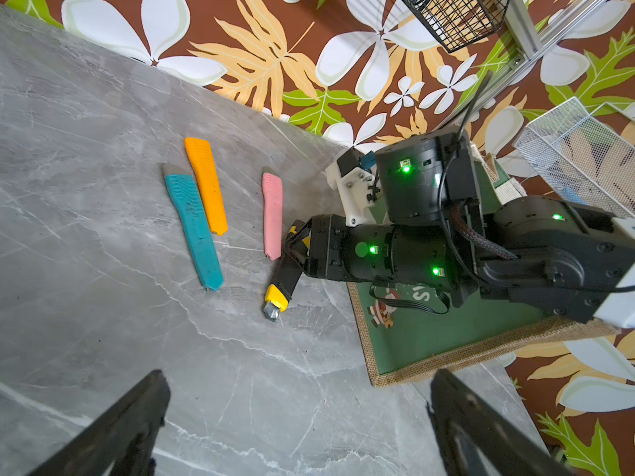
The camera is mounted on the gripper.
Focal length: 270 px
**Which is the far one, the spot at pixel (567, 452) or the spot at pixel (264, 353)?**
the spot at pixel (567, 452)

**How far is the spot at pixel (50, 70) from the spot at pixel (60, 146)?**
113 mm

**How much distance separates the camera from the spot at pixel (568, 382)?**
595 mm

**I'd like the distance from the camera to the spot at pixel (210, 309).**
274 mm

